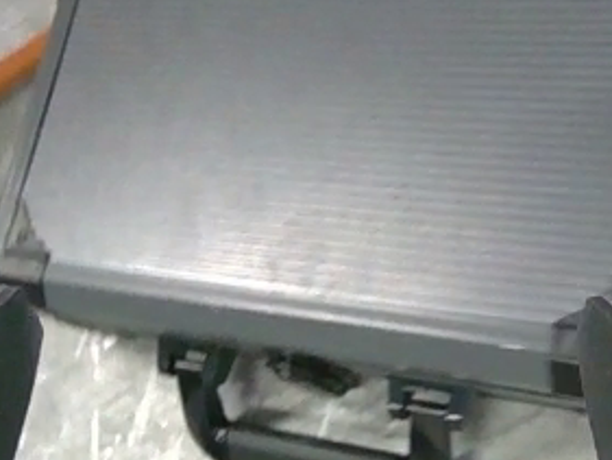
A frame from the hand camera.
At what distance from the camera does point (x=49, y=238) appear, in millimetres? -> Point (x=49, y=238) sits about 450 millimetres away.
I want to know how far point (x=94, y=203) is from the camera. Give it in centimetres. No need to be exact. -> Approximately 45 centimetres.
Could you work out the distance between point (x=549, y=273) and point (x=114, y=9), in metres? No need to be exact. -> My estimate is 0.26 metres.
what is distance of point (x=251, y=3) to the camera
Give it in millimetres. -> Maybe 444 millimetres.
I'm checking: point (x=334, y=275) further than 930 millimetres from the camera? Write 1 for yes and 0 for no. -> 0
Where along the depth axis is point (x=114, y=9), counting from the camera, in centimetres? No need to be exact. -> 48 centimetres from the camera.
